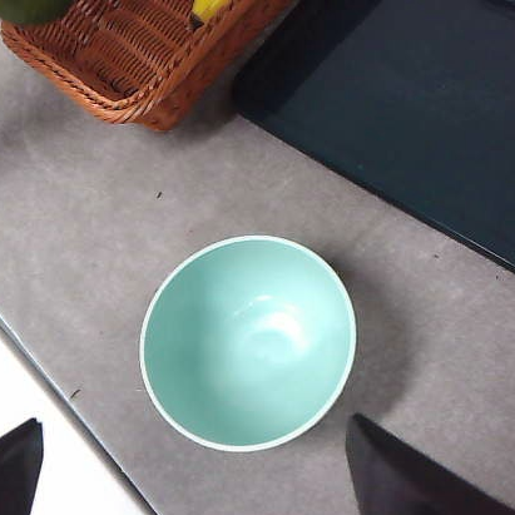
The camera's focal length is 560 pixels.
Question: Fingertips to the wicker basket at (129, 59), what's the distance, in inches?
Answer: 16.8 inches away.

Question: In the direction the gripper is pointing, how far off is the teal bowl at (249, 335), in inches?
Answer: Still 8.8 inches.

Question: What's the left-right separation from the fingertips to the teal bowl, in inches?
Answer: 1.4 inches to the right, roughly.

